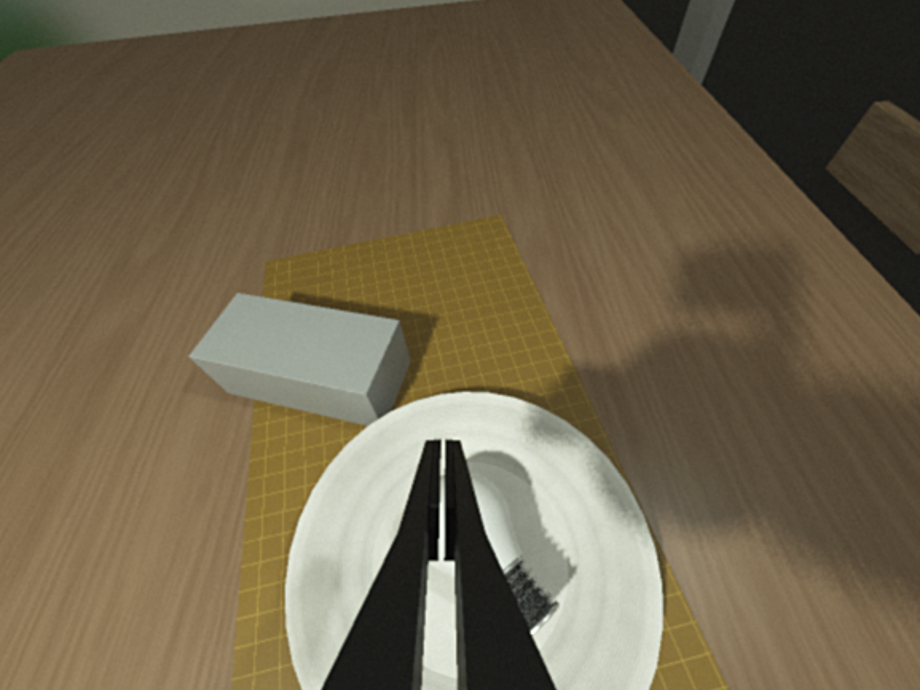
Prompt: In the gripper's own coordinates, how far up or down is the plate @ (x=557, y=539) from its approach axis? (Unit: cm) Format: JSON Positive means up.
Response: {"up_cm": -9.2}

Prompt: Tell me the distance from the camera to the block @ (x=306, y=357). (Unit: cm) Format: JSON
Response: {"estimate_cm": 24.5}

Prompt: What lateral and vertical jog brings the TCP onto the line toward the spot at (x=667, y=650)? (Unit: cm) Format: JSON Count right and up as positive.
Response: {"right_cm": 10.8, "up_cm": -12.6}

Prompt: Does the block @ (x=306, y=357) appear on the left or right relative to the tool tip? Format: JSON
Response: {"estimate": "left"}

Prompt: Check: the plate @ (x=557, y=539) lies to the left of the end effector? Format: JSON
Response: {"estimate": false}

